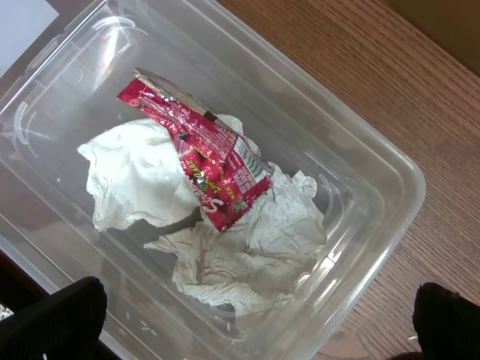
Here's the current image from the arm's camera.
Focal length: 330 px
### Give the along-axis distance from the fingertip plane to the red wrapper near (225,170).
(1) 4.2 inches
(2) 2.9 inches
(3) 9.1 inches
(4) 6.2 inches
(4)

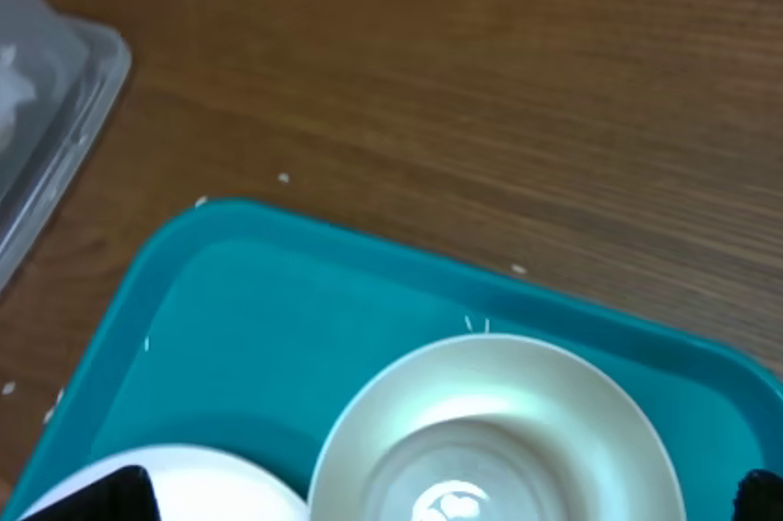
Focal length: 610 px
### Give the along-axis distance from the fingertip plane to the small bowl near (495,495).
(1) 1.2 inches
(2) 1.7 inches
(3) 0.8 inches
(2)

